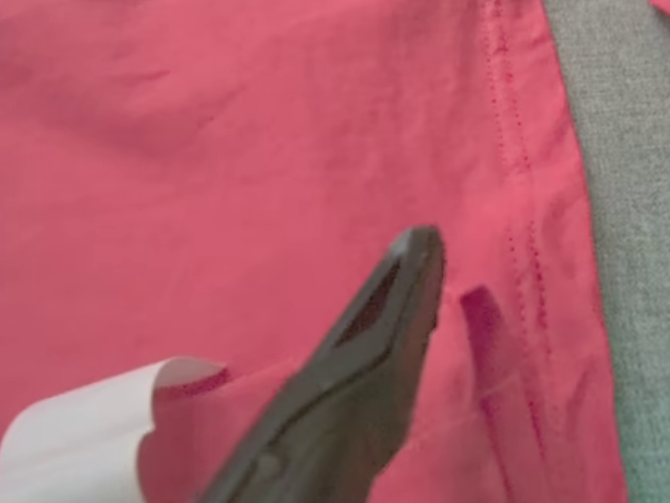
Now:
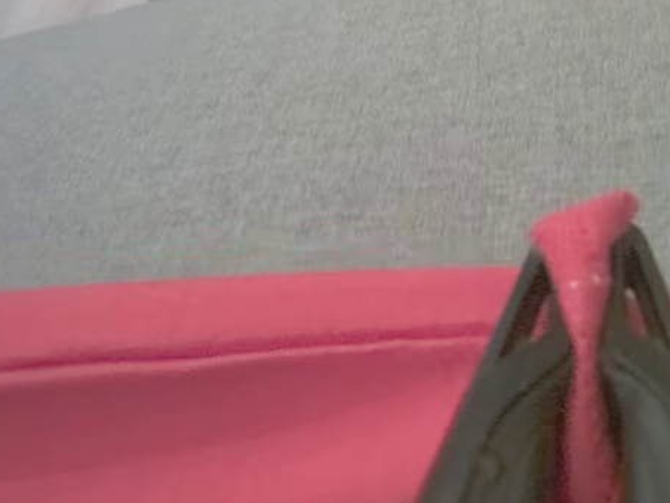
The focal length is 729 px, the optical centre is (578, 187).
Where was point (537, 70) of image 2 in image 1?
out of view
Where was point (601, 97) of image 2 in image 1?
out of view
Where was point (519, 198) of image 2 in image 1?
out of view
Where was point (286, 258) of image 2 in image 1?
out of view
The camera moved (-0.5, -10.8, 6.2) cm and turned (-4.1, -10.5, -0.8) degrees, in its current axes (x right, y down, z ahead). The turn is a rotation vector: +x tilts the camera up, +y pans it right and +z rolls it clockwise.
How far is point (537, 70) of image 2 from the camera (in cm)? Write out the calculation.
Match in image 1: out of view, so can't triangulate
Depth by eye ≈ 20.3 cm
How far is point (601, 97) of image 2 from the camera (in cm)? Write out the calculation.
Match in image 1: out of view, so can't triangulate
Depth by eye ≈ 19.0 cm
